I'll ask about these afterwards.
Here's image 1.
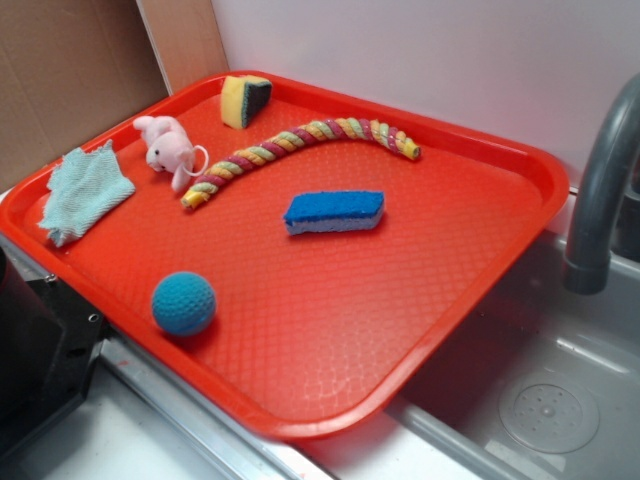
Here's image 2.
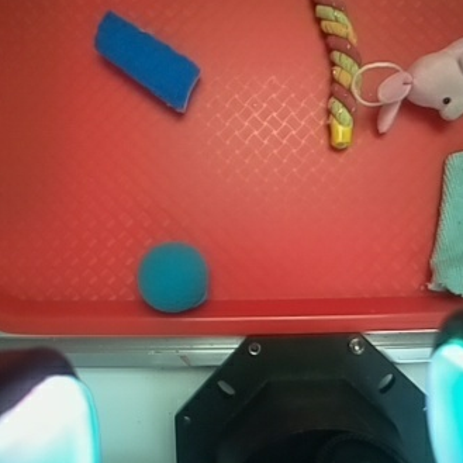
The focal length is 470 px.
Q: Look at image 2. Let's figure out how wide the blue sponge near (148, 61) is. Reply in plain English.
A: It's about 2.9 cm across.
